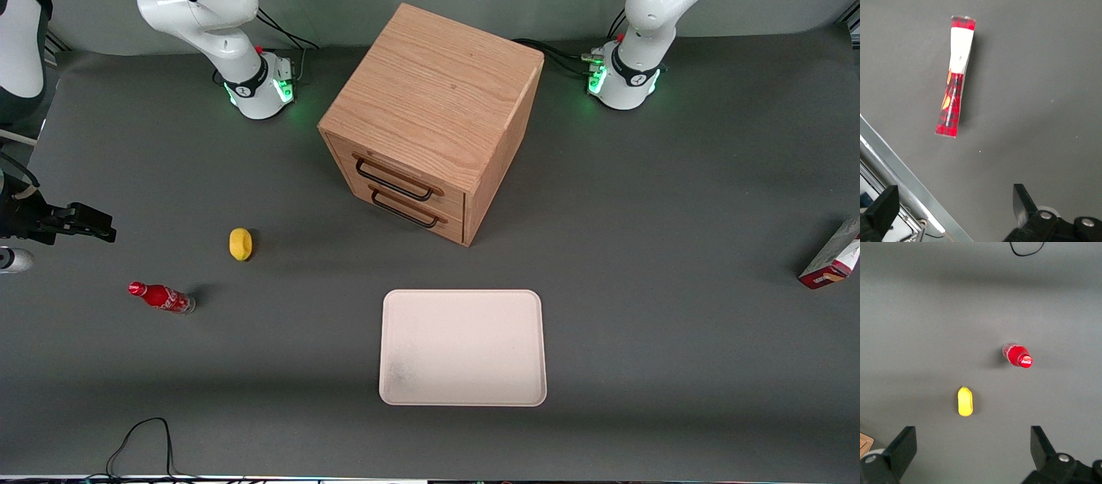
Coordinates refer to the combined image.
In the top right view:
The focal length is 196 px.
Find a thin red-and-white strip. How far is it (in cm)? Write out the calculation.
Position in the image: (955, 76)
Edges: (947, 136), (964, 17)
Span in pixels = √((964 − 947)² + (136 − 17)²) = 120 px
Physical span ≈ 21.0 cm
Distance = focal length × physical span ÷ span in pixels = 196 × 21.0 ÷ 120 = 34.3 cm
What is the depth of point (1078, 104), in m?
0.461
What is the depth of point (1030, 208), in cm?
11.3
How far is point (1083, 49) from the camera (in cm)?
43.1
